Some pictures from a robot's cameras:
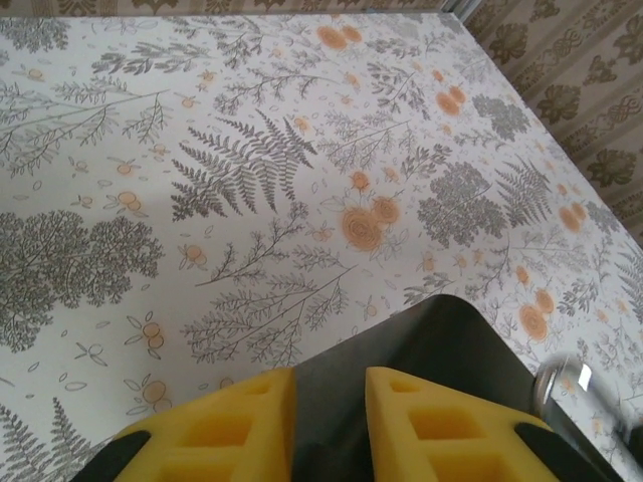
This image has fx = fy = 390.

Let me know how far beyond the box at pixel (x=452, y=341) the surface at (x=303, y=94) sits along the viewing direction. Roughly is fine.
285 mm
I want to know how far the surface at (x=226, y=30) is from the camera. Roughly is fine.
400 mm
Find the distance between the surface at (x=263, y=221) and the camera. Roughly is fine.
319 mm
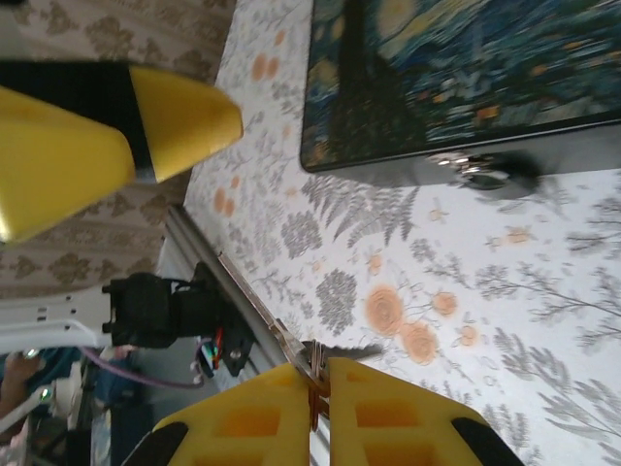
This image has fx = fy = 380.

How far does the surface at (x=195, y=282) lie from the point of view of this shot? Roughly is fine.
561 mm
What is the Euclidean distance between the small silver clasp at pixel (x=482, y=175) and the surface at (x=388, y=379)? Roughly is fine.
164 mm
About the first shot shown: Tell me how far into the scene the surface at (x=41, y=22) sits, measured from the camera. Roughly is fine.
307 mm
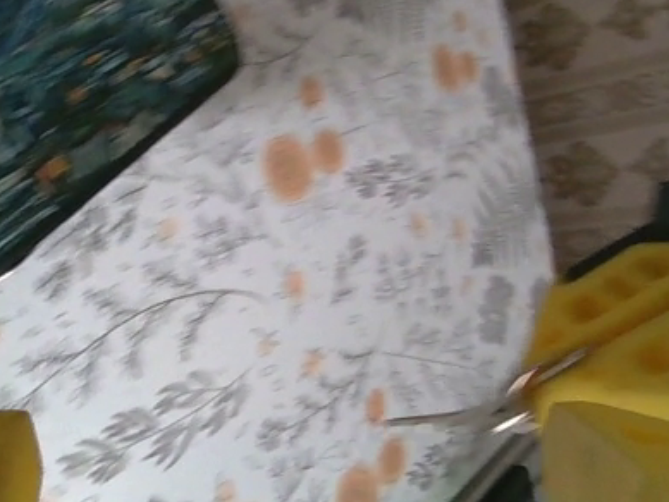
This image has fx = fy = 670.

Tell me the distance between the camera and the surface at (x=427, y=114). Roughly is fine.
514 mm
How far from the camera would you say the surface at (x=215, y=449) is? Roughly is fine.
336 mm
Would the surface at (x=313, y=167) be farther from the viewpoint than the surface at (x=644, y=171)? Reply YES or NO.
NO
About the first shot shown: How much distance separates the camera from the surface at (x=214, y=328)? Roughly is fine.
263 mm
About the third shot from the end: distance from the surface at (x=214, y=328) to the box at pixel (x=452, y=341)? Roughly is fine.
182 mm
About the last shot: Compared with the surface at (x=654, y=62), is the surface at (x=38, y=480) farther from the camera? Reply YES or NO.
NO
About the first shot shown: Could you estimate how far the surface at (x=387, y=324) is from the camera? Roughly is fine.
139 mm
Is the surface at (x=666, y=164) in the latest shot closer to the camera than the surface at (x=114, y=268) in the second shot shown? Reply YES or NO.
YES
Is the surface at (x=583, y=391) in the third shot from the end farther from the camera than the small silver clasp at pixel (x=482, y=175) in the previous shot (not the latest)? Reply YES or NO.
YES
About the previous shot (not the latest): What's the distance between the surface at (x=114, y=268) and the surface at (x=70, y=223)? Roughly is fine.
124 mm
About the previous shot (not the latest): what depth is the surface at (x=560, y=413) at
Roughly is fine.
212 mm
